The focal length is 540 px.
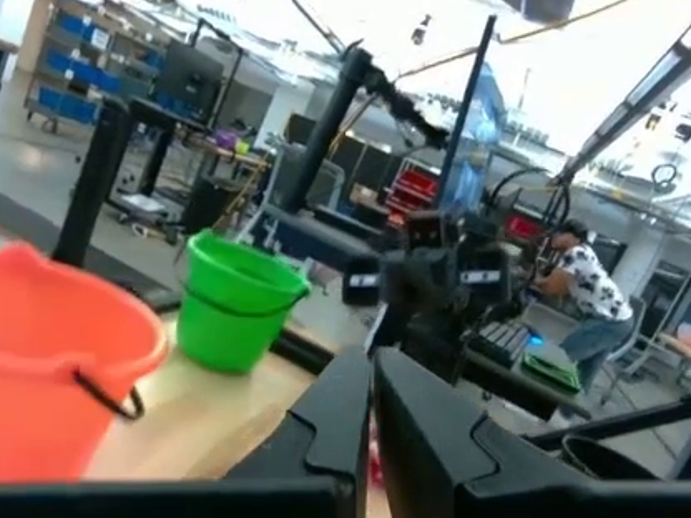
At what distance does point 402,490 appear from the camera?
0.082 metres

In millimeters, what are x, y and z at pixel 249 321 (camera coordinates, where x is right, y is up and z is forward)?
(-114, -74, 634)

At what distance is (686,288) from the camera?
189.73 inches

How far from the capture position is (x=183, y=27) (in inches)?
211.77

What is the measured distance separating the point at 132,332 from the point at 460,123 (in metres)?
0.935

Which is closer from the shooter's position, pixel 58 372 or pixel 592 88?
pixel 58 372

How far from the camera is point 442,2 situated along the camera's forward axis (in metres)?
4.641

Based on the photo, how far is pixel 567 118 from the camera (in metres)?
4.586

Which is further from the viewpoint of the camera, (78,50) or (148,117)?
(78,50)

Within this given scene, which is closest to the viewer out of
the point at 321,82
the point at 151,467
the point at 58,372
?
the point at 58,372

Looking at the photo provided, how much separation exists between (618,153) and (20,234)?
475.0 cm

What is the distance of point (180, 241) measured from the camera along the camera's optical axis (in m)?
4.589

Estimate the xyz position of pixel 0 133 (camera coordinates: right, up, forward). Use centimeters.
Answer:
(-328.7, 119.6, 499.2)

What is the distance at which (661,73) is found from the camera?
3081mm

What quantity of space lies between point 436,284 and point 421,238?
79mm

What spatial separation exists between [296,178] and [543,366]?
2.253 ft

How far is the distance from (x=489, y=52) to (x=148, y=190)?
4339 millimetres

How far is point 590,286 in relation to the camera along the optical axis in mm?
3974

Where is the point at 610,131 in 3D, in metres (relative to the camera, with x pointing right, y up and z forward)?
(1.790, 0.859, 3.729)

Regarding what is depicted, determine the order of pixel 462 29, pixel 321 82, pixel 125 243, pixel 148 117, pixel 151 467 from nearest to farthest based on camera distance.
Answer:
pixel 151 467 → pixel 125 243 → pixel 148 117 → pixel 462 29 → pixel 321 82

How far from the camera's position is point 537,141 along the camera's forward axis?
4.639 metres

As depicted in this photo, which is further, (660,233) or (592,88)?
(660,233)

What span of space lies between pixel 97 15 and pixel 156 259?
121.44 inches
